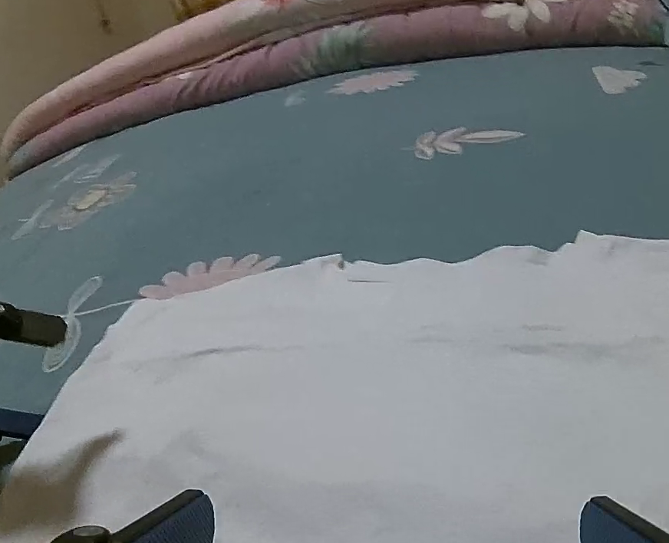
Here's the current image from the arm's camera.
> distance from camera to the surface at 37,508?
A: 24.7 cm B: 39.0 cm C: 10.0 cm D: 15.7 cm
A
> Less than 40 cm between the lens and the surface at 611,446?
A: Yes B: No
A
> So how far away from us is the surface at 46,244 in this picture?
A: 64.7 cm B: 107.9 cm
A
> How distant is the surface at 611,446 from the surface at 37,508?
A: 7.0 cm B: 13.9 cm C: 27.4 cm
C
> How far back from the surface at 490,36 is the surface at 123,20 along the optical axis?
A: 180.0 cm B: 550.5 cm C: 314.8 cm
A
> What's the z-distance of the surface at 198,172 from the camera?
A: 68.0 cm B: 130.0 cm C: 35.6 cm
A
